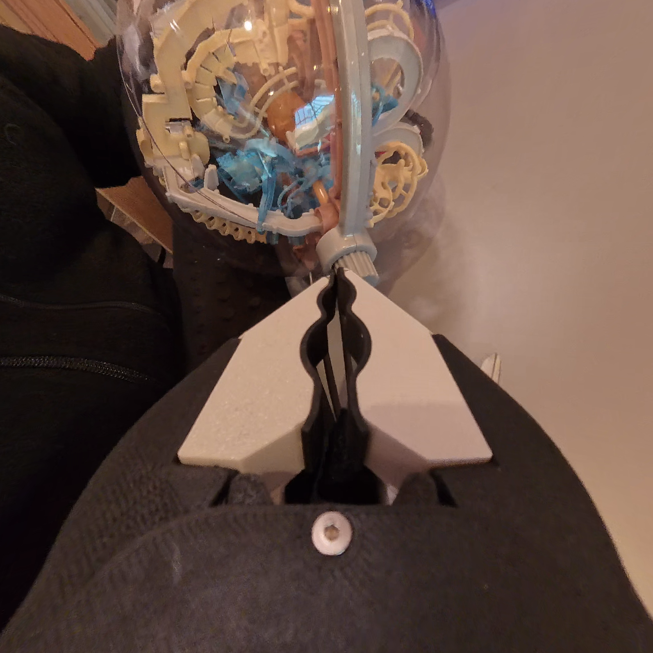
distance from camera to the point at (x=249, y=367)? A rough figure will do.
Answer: It's about 3 inches away.
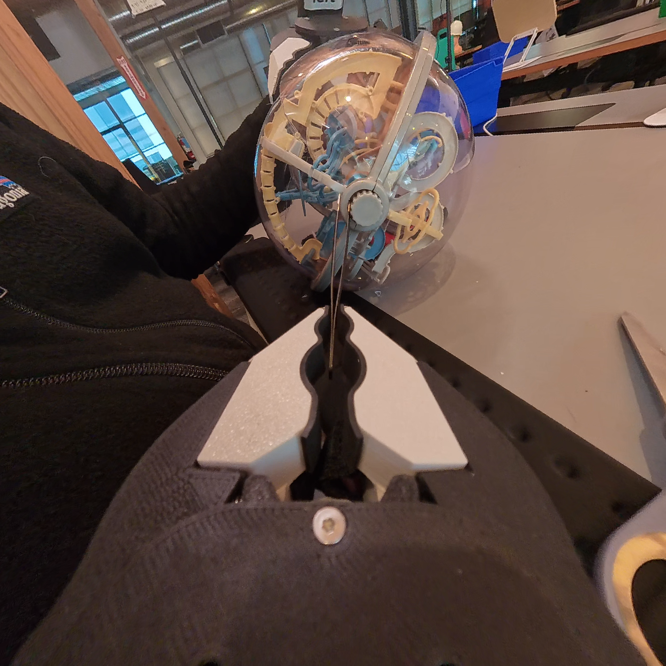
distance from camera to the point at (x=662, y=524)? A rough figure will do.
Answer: It's about 4 inches away.
